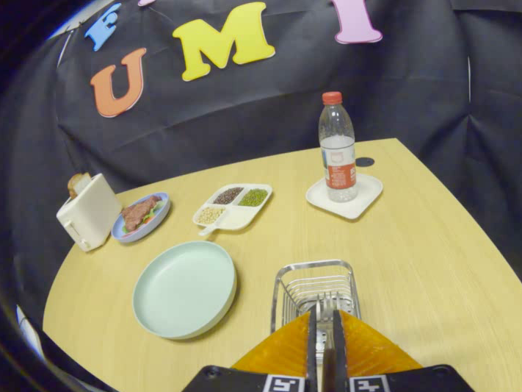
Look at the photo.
Of the spot at pixel (433, 308) and the small white square dish at pixel (362, 202), which is a longer way from the camera? Answer in a sentence. Answer: Ranking the spot at pixel (433, 308) and the small white square dish at pixel (362, 202) by depth, the farther comes out as the small white square dish at pixel (362, 202).
Of the spot at pixel (310, 191) and the spot at pixel (236, 179), which is a longer way from the camera? Answer in a sentence. Answer: Ranking the spot at pixel (310, 191) and the spot at pixel (236, 179) by depth, the farther comes out as the spot at pixel (236, 179).
Of the spot at pixel (264, 263) and the spot at pixel (382, 328), which is a longer way from the camera? Answer in a sentence. Answer: Ranking the spot at pixel (264, 263) and the spot at pixel (382, 328) by depth, the farther comes out as the spot at pixel (264, 263).
Of the pale green plate at pixel (184, 290) and the spot at pixel (436, 154), which is a longer way from the camera? Answer in a sentence. Answer: Ranking the pale green plate at pixel (184, 290) and the spot at pixel (436, 154) by depth, the farther comes out as the spot at pixel (436, 154).
